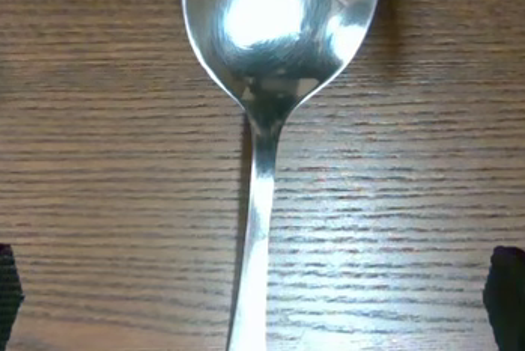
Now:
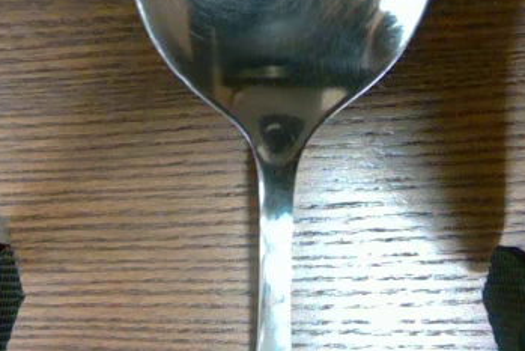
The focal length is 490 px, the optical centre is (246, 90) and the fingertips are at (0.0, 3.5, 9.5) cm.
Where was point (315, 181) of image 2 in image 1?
[291, 149]
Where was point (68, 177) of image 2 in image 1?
[112, 139]
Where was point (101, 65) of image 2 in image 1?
[147, 57]
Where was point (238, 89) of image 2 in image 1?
[243, 75]
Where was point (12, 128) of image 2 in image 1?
[75, 100]
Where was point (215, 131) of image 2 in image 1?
[223, 109]
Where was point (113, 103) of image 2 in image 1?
[152, 85]
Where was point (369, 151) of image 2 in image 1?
[328, 128]
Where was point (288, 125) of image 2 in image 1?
[274, 103]
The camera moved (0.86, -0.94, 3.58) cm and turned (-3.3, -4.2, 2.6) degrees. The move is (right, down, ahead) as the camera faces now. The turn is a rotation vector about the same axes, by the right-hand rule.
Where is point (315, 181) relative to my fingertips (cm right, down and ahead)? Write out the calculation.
Same point in image 1: (291, 149)
Lens distortion: small
Without the rotation = (291, 149) rotated by (3.3, 4.2, -2.6) degrees = (329, 118)
Disparity in y = 118 - 181 = -63 px
Pixels from centre = 118 - 90 = 28 px
Depth = (focal length * move down - pixels from centre * move ahead) / disparity = (490 * (-0.94) - 28 * 3.58) / (-63) = (-460.6 - 100.24) / (-63) = -560.84 / (-63) = 8.9 cm
Right of the camera = (x - centre x) * depth / focal length = (315 - 246) * 8.9 / 490 = 1.3 cm
Down from the camera = (y - centre y) * depth / focal length = (181 - 90) * 8.9 / 490 = 1.7 cm
Offset = (right, down, depth) - fingertips = (1.3, 1.7, 8.9) - (0.0, 3.5, 9.5) = (1.3, -1.8, -0.6) cm
Would the fingertips close on that exact spot? no
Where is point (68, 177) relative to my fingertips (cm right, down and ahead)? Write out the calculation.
Same point in image 1: (112, 139)
Lens distortion: small
Without the rotation = (112, 139) rotated by (3.3, 4.2, -2.6) degrees = (152, 115)
Disparity in x = 152 - 68 = 84 px
Pixels from centre = 152 - 246 = -94 px
Depth = (focal length * move right - pixels from centre * move ahead) / disparity = (490 * 0.86 - (-94) * 3.58) / 84 = (421.4 - (-336.52)) / 84 = 757.92 / 84 = 9.0 cm
Right of the camera = (x - centre x) * depth / focal length = (68 - 246) * 9.0 / 490 = -3.3 cm
Down from the camera = (y - centre y) * depth / focal length = (177 - 90) * 9.0 / 490 = 1.6 cm
Offset = (right, down, depth) - fingertips = (-3.3, 1.6, 9.0) - (0.0, 3.5, 9.5) = (-3.3, -1.9, -0.5) cm
Would the fingertips close on that exact spot? no
